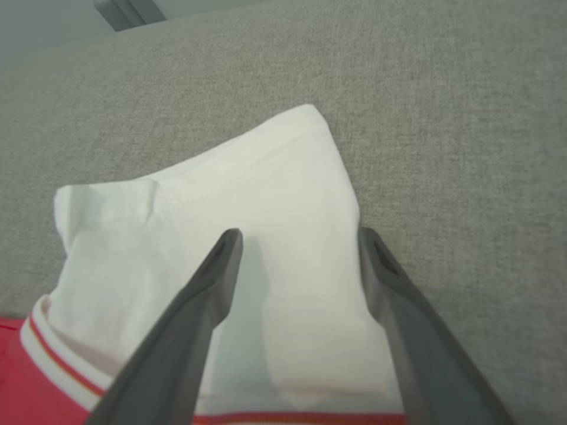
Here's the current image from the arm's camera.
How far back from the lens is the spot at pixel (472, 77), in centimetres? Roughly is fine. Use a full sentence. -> The estimated depth of the spot at pixel (472, 77) from the camera is 11 centimetres.
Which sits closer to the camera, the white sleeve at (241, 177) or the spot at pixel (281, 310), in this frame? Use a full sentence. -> Between the spot at pixel (281, 310) and the white sleeve at (241, 177), the nearer to the camera turns out to be the spot at pixel (281, 310).
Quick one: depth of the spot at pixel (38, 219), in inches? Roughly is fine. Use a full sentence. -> The camera sees the spot at pixel (38, 219) at a depth of 6 inches.
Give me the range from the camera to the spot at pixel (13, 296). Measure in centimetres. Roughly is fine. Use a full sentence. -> The distance between the lens and the spot at pixel (13, 296) is 13 centimetres.
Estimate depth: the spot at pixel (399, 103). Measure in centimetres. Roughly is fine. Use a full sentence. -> The depth of the spot at pixel (399, 103) is 11 centimetres.
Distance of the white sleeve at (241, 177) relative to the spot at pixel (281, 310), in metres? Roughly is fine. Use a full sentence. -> Measured in 3D, the distance from the spot at pixel (281, 310) to the white sleeve at (241, 177) is 0.05 metres.
